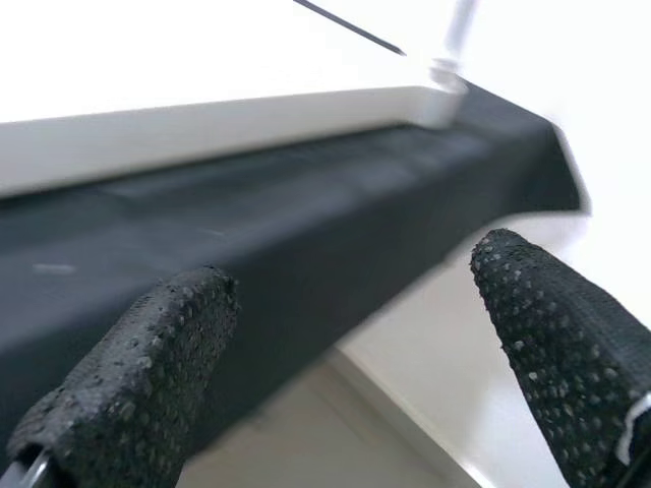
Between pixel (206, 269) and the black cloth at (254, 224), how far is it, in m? I'd say 0.125 meters.
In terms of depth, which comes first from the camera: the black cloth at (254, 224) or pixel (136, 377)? The closer one is pixel (136, 377).
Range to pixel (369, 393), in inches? Its depth is about 35.2 inches.
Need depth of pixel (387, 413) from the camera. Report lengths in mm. 879 millimeters or so.
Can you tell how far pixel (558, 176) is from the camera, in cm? I'd estimate 48.4 centimeters.
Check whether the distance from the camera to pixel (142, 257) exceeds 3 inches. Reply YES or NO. YES
